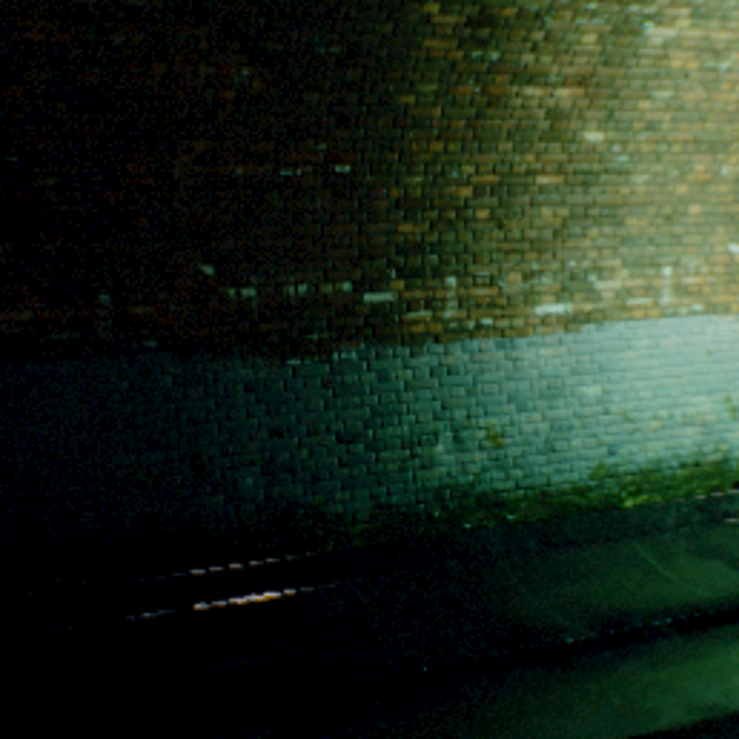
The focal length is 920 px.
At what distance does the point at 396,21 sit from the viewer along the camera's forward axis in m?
6.55

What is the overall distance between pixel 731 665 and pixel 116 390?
457 centimetres

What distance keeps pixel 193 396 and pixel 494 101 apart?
3.32 m

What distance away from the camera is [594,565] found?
755cm

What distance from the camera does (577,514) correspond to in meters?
8.00

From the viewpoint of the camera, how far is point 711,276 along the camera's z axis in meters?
8.63

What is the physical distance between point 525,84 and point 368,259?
73.4 inches

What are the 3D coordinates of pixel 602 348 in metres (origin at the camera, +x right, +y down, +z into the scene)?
(2.07, -0.19, 8.20)

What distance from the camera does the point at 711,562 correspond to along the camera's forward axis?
25.3 ft

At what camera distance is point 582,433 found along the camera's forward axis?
8091mm

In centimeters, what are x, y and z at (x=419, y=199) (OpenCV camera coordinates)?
(40, -139, 748)

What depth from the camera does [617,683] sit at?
5.63 m

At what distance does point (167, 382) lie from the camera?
22.5 ft

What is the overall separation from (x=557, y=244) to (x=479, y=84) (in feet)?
5.33

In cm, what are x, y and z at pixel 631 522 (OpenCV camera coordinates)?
(229, 134, 808)

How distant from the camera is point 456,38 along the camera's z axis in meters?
6.81
